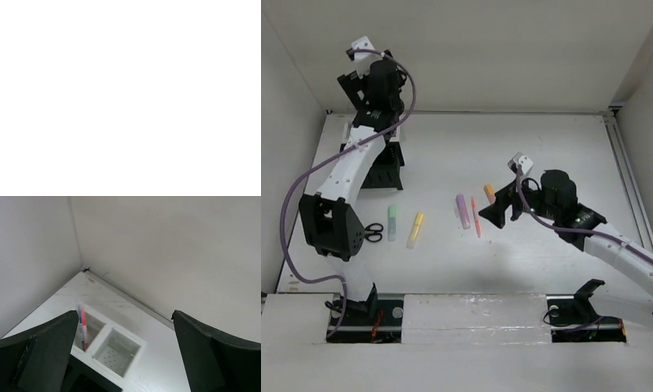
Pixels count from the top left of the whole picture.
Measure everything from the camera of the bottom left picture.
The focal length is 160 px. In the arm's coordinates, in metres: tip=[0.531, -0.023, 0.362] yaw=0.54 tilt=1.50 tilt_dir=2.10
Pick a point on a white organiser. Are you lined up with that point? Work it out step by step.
White organiser: pixel (104, 335)
Where the gripper would land if lowered straight down: (105, 373)
Gap right in the image: about -0.015 m
Gap up in the image: about 0.059 m
Image right, in the arm's axes = (cos(yaw), sin(yaw)) = (cos(0.54), sin(0.54)) = (0.858, 0.514)
Image up, in the arm's axes = (-sin(yaw), cos(yaw)) = (-0.514, 0.858)
Move = gap right * image right + gap up * image up = -0.015 * (0.858, 0.514) + 0.059 * (-0.514, 0.858) = (-0.043, 0.043) m
Target = tip + move = (0.531, -0.023) + (-0.043, 0.043) = (0.488, 0.020) m
Distance to move = sqrt((-0.043)^2 + 0.043^2) = 0.061 m
Lined up (within 0.02 m)? 0.061 >= 0.02, so no
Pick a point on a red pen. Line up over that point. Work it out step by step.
Red pen: pixel (83, 322)
Where the gripper would land if lowered straight down: (105, 373)
Gap right in the image: about -0.065 m
Gap up in the image: about 0.090 m
Image right, in the arm's axes = (cos(yaw), sin(yaw)) = (cos(0.54), sin(0.54)) = (0.858, 0.514)
Image up, in the arm's axes = (-sin(yaw), cos(yaw)) = (-0.514, 0.858)
Move = gap right * image right + gap up * image up = -0.065 * (0.858, 0.514) + 0.090 * (-0.514, 0.858) = (-0.102, 0.044) m
Target = tip + move = (0.531, -0.023) + (-0.102, 0.044) = (0.429, 0.021) m
Distance to move = sqrt((-0.102)^2 + 0.044^2) = 0.111 m
Lined up before moving (within 0.02 m)? 0.111 >= 0.02, so no
